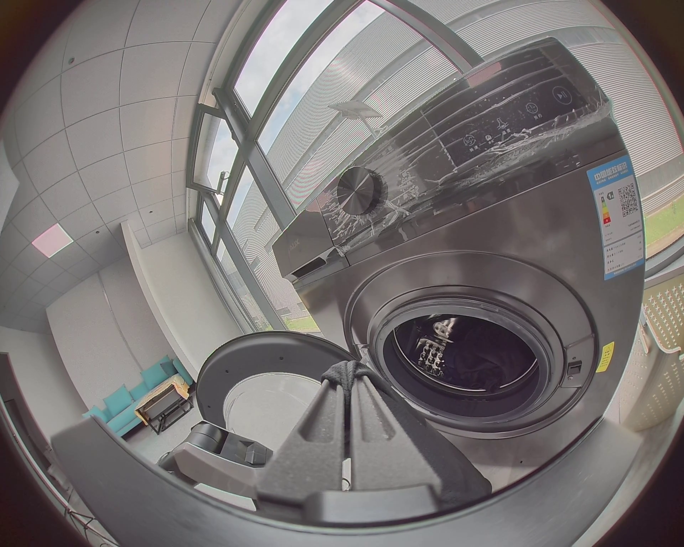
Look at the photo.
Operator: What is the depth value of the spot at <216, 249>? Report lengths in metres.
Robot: About 3.132 m from the camera.
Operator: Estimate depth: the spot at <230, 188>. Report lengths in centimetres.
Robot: Roughly 186.3 cm.
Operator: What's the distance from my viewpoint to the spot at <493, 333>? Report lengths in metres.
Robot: Looks like 0.351 m.
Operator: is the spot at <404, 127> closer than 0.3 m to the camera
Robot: yes
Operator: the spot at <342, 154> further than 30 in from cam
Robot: yes
